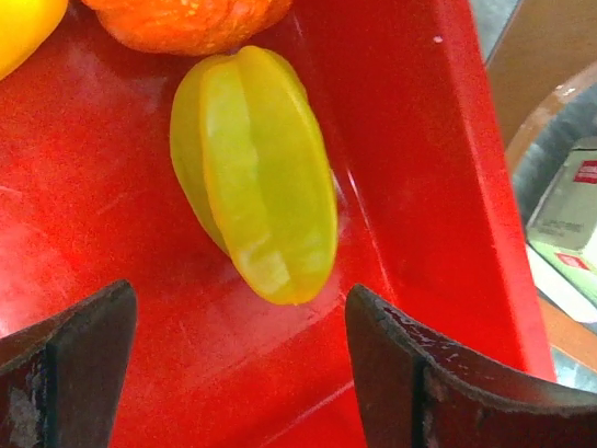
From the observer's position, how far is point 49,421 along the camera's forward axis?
8.3 cm

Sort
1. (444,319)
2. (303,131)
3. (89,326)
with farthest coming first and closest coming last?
(444,319)
(303,131)
(89,326)

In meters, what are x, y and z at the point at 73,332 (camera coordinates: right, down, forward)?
(-0.047, 0.023, 0.095)

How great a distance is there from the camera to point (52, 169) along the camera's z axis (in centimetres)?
16.6

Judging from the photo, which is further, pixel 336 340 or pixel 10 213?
pixel 336 340

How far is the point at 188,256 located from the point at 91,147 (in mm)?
58

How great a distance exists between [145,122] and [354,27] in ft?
0.279

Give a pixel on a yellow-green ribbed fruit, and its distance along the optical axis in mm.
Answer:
(260,168), 147 mm

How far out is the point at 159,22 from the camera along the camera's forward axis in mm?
129

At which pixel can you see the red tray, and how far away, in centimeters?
(408, 168), 19.0 centimeters

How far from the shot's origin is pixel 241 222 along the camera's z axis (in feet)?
0.503

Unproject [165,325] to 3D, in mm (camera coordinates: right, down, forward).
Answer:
(-56, 43, 195)

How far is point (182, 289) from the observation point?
0.196 meters

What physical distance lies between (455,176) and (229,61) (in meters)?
0.086

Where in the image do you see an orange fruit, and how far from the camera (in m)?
(183, 3), 0.126 m

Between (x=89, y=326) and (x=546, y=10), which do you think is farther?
(x=546, y=10)

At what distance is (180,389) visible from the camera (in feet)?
0.667

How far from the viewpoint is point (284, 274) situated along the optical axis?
0.550 feet

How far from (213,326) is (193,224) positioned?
0.155 ft

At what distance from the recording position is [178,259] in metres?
0.192
